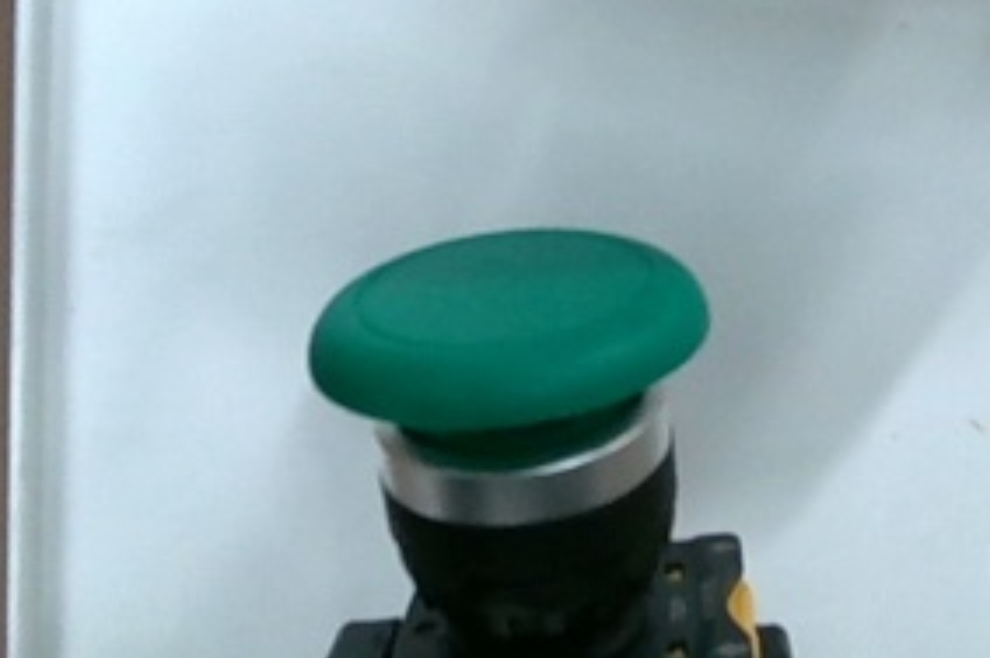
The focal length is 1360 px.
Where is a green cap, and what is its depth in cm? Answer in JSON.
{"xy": [498, 334], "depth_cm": 12.6}
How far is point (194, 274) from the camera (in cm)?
18.1
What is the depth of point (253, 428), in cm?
18.8
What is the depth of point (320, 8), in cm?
17.5
